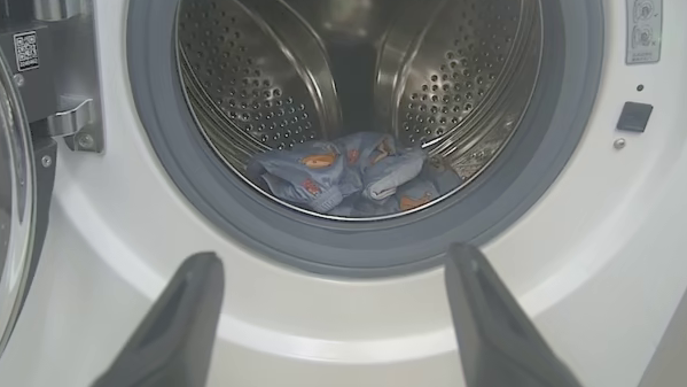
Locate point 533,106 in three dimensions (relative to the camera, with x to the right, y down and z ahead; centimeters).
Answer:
(14.7, -6.7, 42.3)

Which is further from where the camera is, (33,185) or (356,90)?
(356,90)

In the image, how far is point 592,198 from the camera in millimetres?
436

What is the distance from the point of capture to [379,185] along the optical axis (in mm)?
548

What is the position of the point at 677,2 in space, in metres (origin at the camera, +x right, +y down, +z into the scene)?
(0.225, -0.128, 0.361)

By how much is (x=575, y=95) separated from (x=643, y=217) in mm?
118

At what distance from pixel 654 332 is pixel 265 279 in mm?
337

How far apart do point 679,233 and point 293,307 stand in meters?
0.319

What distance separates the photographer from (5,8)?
286 mm

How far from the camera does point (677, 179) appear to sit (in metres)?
0.417

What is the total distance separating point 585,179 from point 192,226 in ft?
1.008

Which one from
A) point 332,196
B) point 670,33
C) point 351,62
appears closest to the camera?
point 670,33

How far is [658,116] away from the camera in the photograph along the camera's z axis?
40.4 centimetres

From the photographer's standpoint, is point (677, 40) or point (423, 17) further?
point (423, 17)

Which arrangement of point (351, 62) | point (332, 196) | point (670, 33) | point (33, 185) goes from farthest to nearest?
point (351, 62)
point (332, 196)
point (670, 33)
point (33, 185)

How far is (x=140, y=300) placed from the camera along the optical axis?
44.4 centimetres

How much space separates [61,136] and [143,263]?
12.0 centimetres

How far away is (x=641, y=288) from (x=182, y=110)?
15.48 inches

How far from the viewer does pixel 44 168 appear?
347 millimetres

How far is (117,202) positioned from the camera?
42.2cm

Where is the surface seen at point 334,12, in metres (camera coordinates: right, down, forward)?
(-0.011, -0.221, 0.668)

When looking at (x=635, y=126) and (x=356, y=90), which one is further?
(x=356, y=90)

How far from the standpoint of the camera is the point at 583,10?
1.185ft
